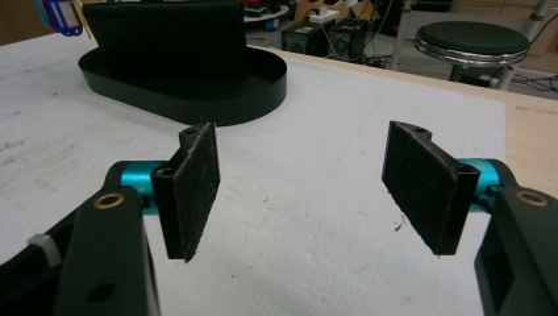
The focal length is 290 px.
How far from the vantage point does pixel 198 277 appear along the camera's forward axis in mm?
168

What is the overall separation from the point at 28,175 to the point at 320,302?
0.853 feet

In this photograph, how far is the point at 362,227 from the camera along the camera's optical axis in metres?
0.192

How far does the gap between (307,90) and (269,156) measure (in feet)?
0.447

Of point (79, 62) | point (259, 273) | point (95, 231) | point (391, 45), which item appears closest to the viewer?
point (95, 231)

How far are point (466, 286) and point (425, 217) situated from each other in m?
0.109

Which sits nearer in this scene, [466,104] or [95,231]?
[95,231]

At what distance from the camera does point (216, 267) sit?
0.564 ft

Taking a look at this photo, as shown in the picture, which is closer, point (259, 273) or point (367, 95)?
point (259, 273)

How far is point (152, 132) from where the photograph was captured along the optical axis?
290mm

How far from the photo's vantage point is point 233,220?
0.656 feet

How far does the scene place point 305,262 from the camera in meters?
0.173

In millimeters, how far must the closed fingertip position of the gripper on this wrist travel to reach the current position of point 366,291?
91

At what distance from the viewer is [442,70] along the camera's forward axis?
1923 millimetres

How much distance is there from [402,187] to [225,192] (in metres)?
0.148

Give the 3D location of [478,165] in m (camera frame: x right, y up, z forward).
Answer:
(0.058, -0.002, 0.082)

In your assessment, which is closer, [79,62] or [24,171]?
[24,171]

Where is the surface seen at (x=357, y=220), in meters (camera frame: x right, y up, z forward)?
(0.054, -0.043, 0.197)

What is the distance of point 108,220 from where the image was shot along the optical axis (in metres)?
0.065

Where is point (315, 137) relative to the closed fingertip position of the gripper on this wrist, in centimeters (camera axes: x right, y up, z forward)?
(2.6, 2.6, 16.2)

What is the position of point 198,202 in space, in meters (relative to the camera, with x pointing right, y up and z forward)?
(-0.026, -0.014, 0.093)

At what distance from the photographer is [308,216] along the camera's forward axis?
7.90 inches

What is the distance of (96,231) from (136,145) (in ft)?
0.768

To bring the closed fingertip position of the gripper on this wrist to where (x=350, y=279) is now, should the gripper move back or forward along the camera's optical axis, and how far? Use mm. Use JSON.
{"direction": "forward", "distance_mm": 51}

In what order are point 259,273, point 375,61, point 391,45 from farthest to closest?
point 391,45, point 375,61, point 259,273

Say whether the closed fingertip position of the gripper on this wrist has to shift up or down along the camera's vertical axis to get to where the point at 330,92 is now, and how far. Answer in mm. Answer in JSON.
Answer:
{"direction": "up", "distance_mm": 85}

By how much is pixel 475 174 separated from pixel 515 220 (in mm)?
14
